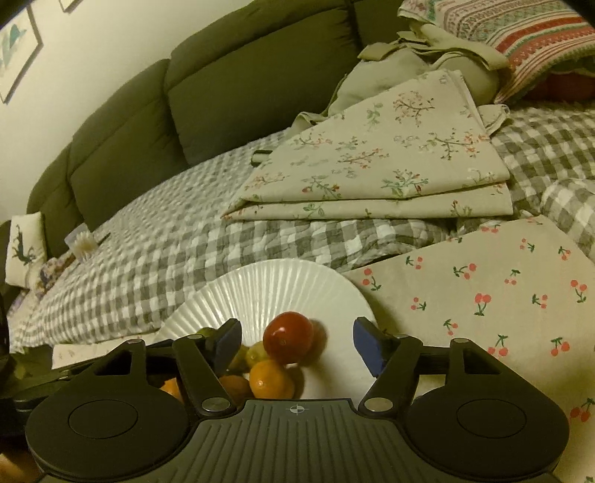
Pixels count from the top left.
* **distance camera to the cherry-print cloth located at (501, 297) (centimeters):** 15.2
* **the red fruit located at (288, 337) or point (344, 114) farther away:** point (344, 114)
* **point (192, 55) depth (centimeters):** 61.6
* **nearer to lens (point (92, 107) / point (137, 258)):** point (137, 258)
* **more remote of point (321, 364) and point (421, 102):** point (421, 102)
